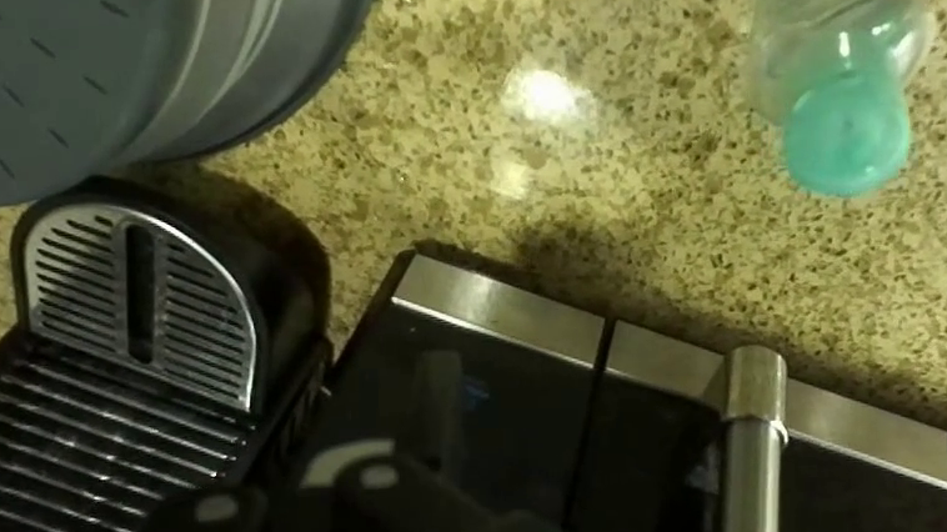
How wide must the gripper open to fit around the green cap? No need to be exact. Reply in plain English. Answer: It's about 22 millimeters across.
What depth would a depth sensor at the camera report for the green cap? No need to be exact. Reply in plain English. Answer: Approximately 165 millimeters.
